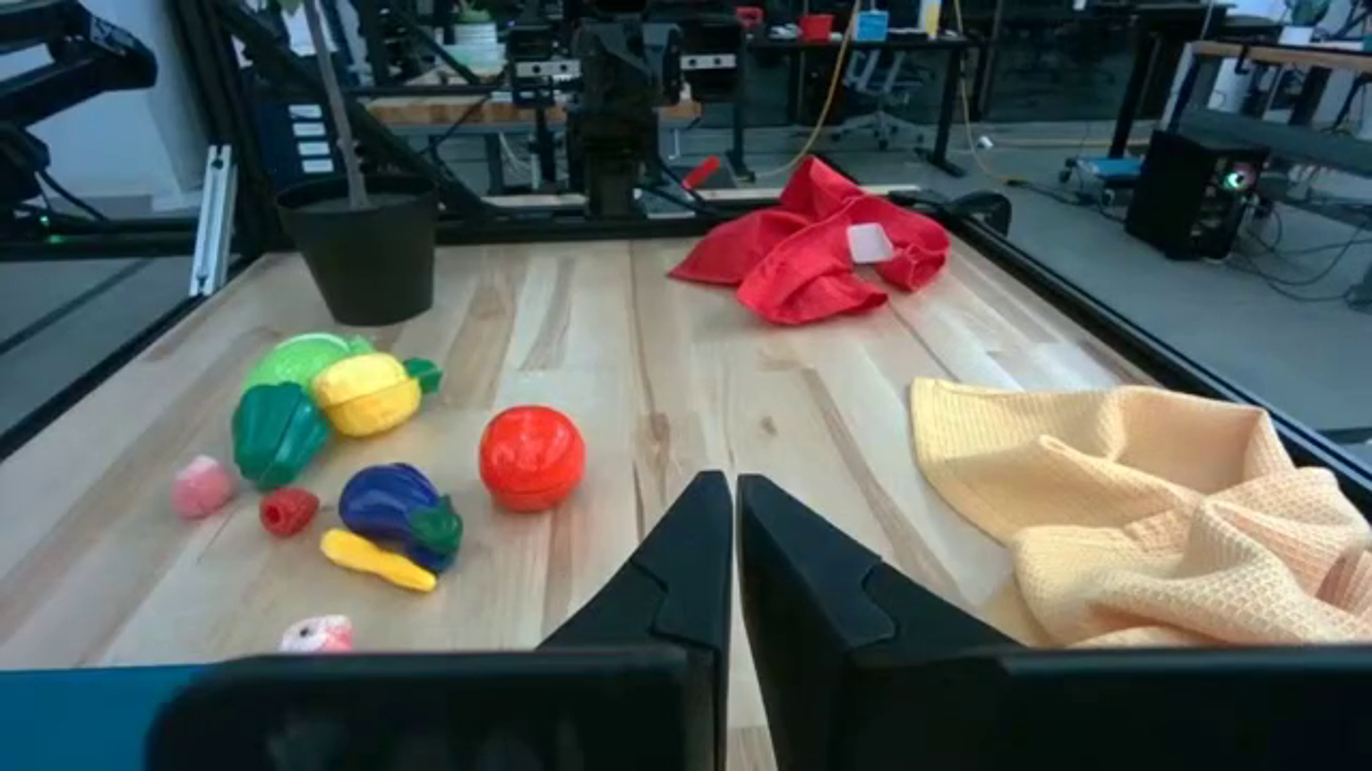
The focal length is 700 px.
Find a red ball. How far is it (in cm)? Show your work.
Position in the image: (530, 437)
Edges: (479, 458), (584, 458)
Apparent size = 584 - 479 = 105 px
Physical size ~ 5.2 cm
Distance from the camera = focal length * physical size / apparent size = 700 * 5.2 / 105 = 34.7 cm
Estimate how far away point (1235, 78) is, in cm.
334.0
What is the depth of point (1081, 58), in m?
4.58
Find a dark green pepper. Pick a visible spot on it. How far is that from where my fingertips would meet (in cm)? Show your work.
Where the fingertips would meet: pixel (747, 502), depth ~ 10.9 cm
Dark green pepper: pixel (279, 418), depth ~ 36.8 cm
Forward = object depth - fingertip depth = 36.8 - 10.9 = 25.9 cm
Right of the fingertips ~ -22.2 cm
Down from the fingertips ~ 0.1 cm
Distance = sqrt(forward**2 + right**2 + down**2) = sqrt(25.9**2 + (-22.2)**2 + 0.1**2) = 34.1 cm
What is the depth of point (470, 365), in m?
0.50
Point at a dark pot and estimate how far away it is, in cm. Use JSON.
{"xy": [365, 247], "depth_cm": 51.5}
